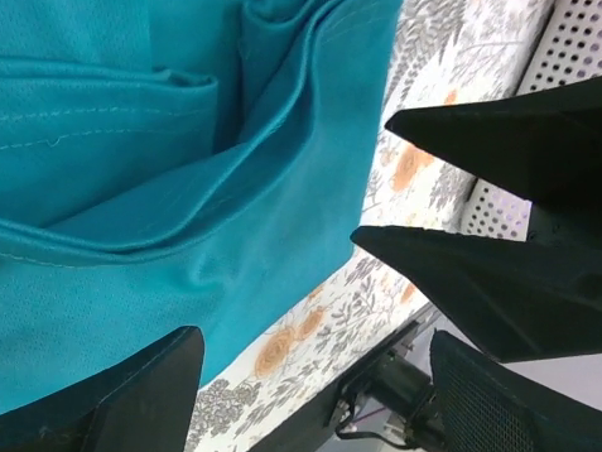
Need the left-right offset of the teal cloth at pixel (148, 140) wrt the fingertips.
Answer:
left by 5.1 cm
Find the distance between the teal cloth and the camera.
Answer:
15.3 cm
